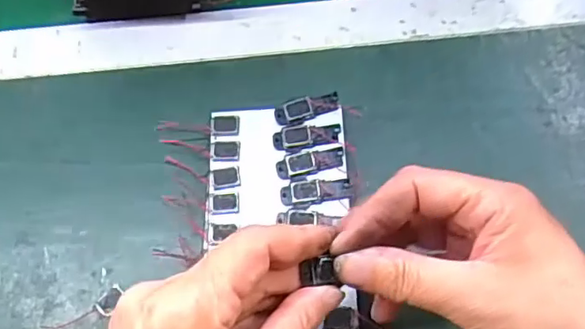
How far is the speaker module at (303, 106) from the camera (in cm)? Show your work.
Endpoints: (275, 116), (338, 100)
Actual size ≈ 4.0 cm
Size in the image = sqrt((338 - 275)^2 + (116 - 100)^2) = 65 px
Focal length ≈ 570 px
Depth = focal length * actual size / size in the image = 570 * 4.0 / 65 = 35.1 cm
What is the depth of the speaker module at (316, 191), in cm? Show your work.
Endpoints: (280, 195), (352, 186)
Actual size ≈ 4.2 cm
Size in the image = sqrt((352 - 280)^2 + (195 - 186)^2) = 73 px
Depth = focal length * actual size / size in the image = 570 * 4.2 / 73 = 32.8 cm
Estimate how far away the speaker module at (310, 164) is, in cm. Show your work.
Endpoints: (276, 169), (344, 152)
Actual size ≈ 4.1 cm
Size in the image = sqrt((344 - 276)^2 + (169 - 152)^2) = 70 px
Depth = focal length * actual size / size in the image = 570 * 4.1 / 70 = 33.4 cm
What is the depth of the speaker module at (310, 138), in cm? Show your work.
Endpoints: (272, 140), (340, 132)
Actual size ≈ 4.1 cm
Size in the image = sqrt((340 - 272)^2 + (140 - 132)^2) = 68 px
Depth = focal length * actual size / size in the image = 570 * 4.1 / 68 = 34.4 cm
